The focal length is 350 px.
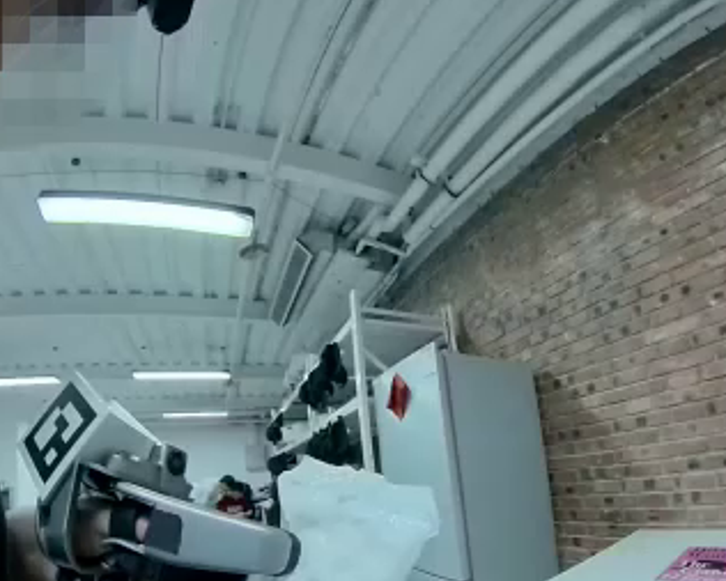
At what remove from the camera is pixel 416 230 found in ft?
7.83

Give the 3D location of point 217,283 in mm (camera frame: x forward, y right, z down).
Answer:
(3702, -1505, -120)

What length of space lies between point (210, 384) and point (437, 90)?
454.6 centimetres

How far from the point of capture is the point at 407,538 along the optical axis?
134 millimetres

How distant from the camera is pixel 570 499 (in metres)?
1.16

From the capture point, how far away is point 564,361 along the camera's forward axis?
1.41 meters

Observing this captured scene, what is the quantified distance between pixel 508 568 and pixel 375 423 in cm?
92.6

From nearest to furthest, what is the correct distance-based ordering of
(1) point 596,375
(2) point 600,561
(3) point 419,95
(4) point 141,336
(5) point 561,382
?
(2) point 600,561 < (1) point 596,375 < (5) point 561,382 < (3) point 419,95 < (4) point 141,336

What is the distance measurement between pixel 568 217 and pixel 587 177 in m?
0.21

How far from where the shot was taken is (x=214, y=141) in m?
2.12

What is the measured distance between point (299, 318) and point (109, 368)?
3.21 meters

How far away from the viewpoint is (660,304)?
105.3cm

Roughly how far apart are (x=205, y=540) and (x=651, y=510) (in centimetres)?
147.6

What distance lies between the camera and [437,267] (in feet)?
8.48

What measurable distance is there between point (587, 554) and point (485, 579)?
1.752 feet

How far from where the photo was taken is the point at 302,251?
2.81 metres

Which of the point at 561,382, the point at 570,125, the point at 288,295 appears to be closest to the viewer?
the point at 561,382

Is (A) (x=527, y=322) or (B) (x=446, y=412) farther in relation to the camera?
(A) (x=527, y=322)

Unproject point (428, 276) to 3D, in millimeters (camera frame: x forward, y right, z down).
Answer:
(2691, 490, -115)

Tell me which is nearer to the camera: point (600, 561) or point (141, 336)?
point (600, 561)

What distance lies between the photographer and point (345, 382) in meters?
2.04

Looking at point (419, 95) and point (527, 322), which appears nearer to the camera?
point (527, 322)

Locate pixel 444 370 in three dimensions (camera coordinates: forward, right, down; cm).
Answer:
(126.4, 30.3, 29.3)
